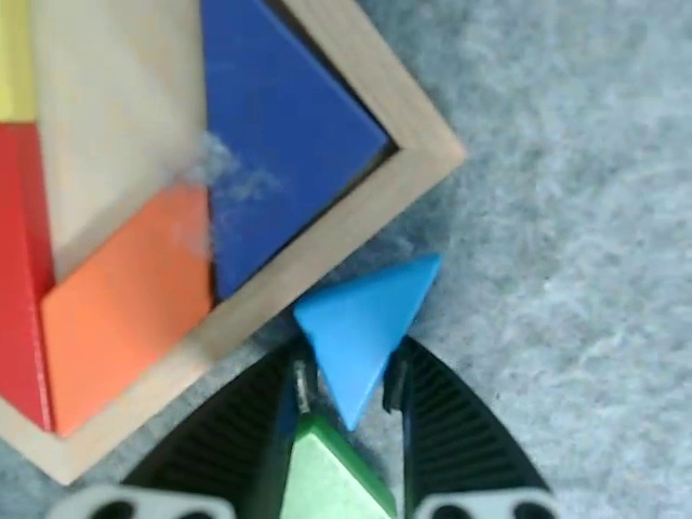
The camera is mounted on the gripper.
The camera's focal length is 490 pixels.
**Question:** Compare the spot at pixel column 583, row 283 with the spot at pixel column 32, row 64: which one is closer to the camera?
**Answer:** The spot at pixel column 32, row 64

**Question:** Tell me how far into the scene the spot at pixel column 92, row 231 sits, measured from the camera. Roughly is fine.
**Answer:** 10 cm

**Question:** how far away is the spot at pixel column 546, row 103 from the camera in this shot
Roughly is fine.
**Answer:** 10 cm

**Question:** the depth at the spot at pixel column 249, row 247? Roughly is fine.
**Answer:** 10 cm

**Question:** Checking: how far is the spot at pixel column 434, row 76 from my camera right now? Roughly is fine.
**Answer:** 10 cm

